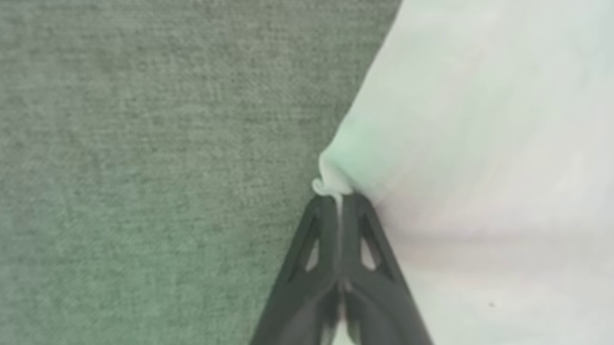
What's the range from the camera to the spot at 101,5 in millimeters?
78 millimeters

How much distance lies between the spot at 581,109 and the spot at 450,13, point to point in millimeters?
32 millimeters

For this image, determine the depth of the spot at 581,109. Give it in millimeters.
83 millimeters

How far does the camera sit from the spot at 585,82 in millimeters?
81 millimeters

